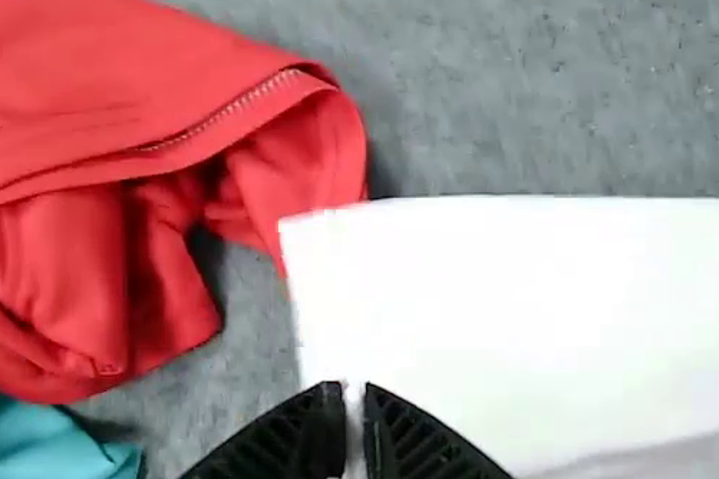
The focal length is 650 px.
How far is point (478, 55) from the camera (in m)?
0.25
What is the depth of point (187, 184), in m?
0.25
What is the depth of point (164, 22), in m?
0.25
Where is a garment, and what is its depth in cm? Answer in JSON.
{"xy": [108, 122], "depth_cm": 23.9}
